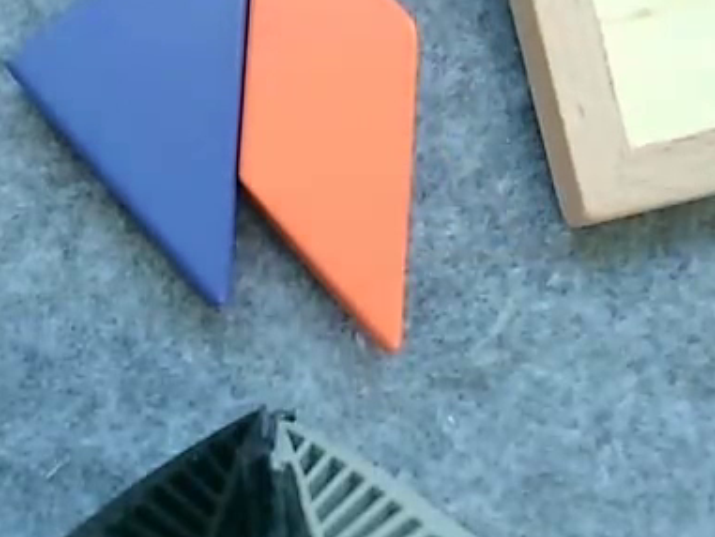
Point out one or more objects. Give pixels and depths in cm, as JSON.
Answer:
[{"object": "orange parallelogram", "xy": [333, 106], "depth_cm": 12.3}, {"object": "blue triangle", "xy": [152, 94], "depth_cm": 12.0}]

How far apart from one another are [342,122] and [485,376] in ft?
0.15

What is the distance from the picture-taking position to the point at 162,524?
0.10 metres

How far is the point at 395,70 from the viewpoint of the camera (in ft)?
0.41

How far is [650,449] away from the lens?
0.440 feet

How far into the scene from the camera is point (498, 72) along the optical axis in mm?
137

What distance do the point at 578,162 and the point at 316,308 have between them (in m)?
0.04

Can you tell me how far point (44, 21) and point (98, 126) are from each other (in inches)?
0.91

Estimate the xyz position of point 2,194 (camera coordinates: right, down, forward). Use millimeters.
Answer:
(-53, -11, 125)

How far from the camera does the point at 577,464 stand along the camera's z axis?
13.3 centimetres

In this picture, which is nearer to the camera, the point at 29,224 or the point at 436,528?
the point at 436,528

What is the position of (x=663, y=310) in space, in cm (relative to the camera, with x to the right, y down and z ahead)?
(4.8, 0.7, 13.6)

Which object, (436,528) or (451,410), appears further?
(451,410)

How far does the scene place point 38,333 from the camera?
124 mm

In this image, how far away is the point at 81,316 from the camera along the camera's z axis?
125 mm

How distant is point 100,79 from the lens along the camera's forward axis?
0.12 metres

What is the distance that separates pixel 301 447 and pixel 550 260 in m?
0.05
